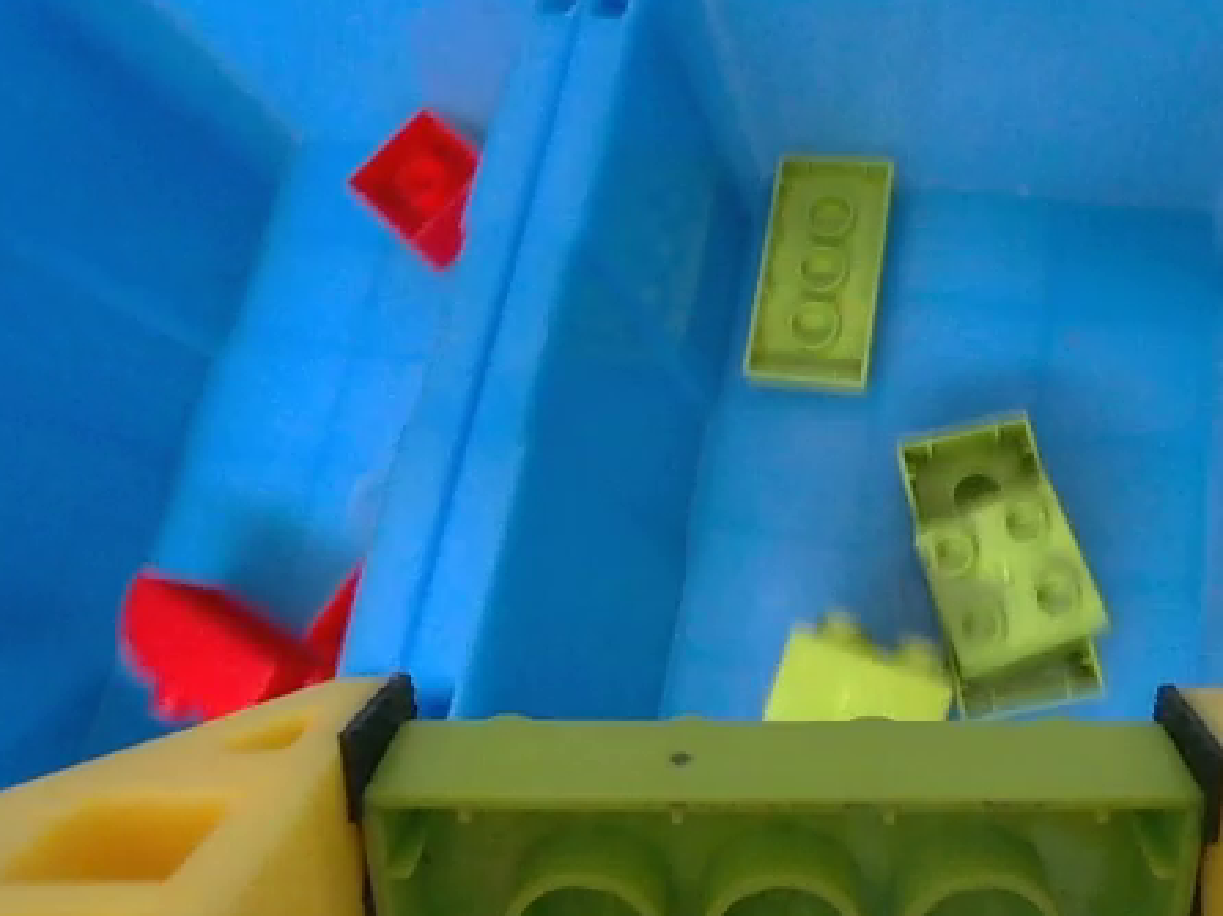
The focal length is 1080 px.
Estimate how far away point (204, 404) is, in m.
0.31
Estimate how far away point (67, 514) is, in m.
0.27
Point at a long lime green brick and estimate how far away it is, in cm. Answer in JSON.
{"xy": [782, 870], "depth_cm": 7.6}
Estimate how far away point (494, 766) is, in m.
0.08
